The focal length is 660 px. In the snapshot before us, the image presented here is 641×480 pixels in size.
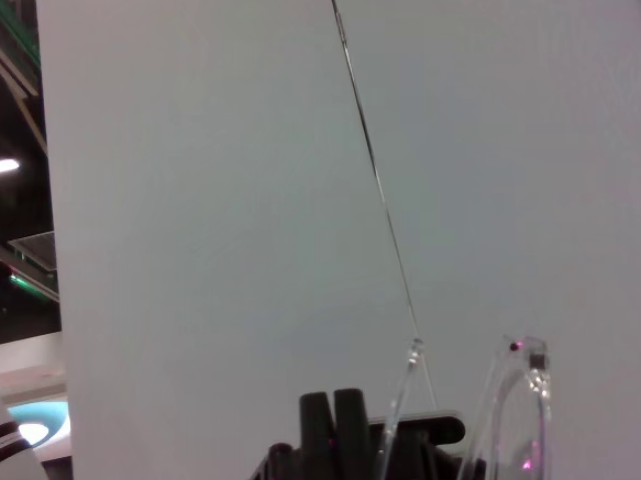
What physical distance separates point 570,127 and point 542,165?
0.168 feet

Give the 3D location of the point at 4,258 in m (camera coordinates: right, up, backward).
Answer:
(-1.924, -0.115, -4.102)

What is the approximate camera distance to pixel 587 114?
27.95 inches

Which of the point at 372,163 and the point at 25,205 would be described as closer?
the point at 372,163

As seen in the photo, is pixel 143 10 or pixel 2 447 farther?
pixel 143 10

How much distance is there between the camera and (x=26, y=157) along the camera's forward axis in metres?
3.427

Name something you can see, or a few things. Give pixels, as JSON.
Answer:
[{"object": "glasses", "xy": [512, 422]}]

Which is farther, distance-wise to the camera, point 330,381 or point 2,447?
point 330,381

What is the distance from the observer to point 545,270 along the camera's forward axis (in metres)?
0.671

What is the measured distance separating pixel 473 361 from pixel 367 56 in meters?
0.358

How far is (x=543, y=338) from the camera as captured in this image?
651 millimetres

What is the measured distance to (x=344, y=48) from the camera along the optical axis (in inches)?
30.21

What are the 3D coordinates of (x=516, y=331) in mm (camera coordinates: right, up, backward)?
(194, -90, -660)

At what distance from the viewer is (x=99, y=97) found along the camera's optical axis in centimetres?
78.9

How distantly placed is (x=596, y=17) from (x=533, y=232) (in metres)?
0.260

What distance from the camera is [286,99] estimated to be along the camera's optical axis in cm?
75.7

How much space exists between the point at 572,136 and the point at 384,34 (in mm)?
238

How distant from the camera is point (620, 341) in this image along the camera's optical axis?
2.133 feet
